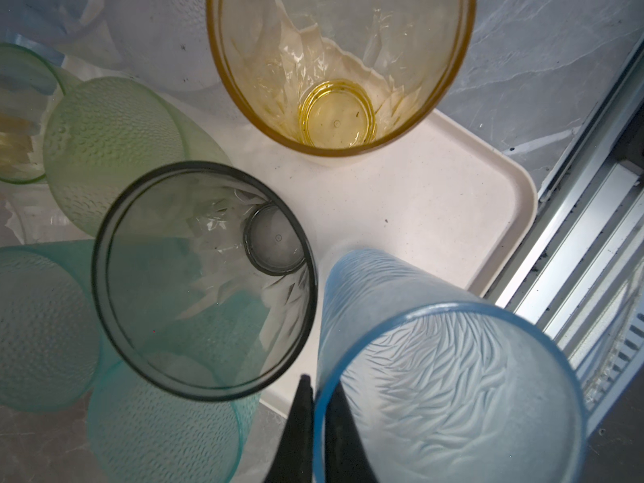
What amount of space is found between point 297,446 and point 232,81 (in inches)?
3.91

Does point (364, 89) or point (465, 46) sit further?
point (364, 89)

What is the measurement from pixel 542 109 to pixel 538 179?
0.166 feet

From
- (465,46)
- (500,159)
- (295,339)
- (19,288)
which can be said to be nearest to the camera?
(465,46)

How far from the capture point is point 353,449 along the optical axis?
0.064m

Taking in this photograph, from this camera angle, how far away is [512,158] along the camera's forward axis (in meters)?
0.219

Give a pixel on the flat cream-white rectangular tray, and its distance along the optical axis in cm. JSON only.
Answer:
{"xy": [444, 209], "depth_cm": 22.4}

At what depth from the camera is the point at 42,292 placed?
0.129m

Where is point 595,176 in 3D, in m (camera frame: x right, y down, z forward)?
(0.221, -0.049, 0.220)

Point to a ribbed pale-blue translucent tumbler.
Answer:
(424, 376)

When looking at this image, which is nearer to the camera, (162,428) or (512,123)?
(162,428)

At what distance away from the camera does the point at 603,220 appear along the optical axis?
224 mm

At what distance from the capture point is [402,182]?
22.4cm

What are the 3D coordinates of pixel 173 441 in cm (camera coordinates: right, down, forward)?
(-7.5, 9.5, 13.9)

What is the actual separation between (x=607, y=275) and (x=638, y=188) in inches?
2.71

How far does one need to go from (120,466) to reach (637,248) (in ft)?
1.259

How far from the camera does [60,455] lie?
282 mm

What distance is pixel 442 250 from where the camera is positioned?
9.00 inches

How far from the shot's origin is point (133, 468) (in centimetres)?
14.0
